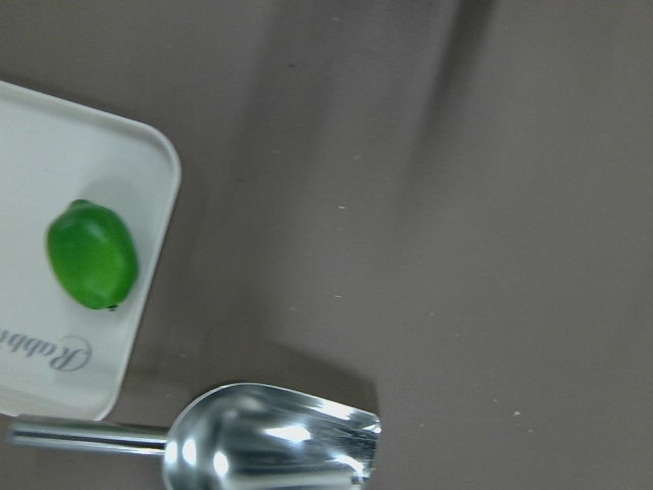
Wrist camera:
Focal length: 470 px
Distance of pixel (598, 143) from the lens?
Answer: 33.6 cm.
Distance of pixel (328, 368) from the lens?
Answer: 34.5 cm.
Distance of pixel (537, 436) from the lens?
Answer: 35.2 cm.
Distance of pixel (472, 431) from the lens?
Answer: 35.1 cm.
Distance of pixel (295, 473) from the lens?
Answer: 33.2 cm.
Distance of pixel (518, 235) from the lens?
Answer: 34.1 cm.
